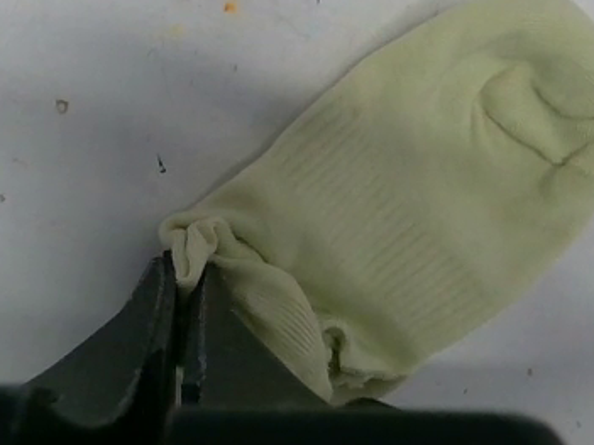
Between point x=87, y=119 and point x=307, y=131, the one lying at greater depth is point x=307, y=131.
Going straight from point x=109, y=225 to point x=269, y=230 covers 0.038 m.
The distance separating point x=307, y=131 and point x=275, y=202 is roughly 0.019 m.
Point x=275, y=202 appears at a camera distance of 0.159 m.
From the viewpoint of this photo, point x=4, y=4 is 0.123 m away.
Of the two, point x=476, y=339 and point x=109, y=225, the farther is point x=476, y=339.
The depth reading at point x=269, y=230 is 0.159 m.
